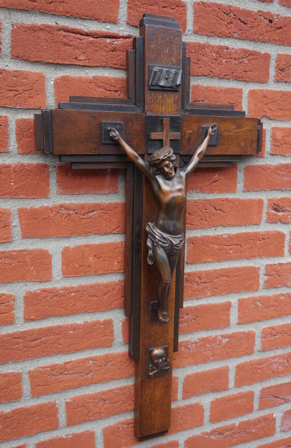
- length the ebonized wood trim @ [136, 265] please
- About 28.9cm
- Tell me how wide the ebonized wood trim @ [136, 265] is.
- About 1.2cm
- Test: the crucifix width greater than 16cm? Answer yes or no.
- Yes
- What distance is the ebonized wood trim @ [136, 265] from the camera at?
- About 81.8cm
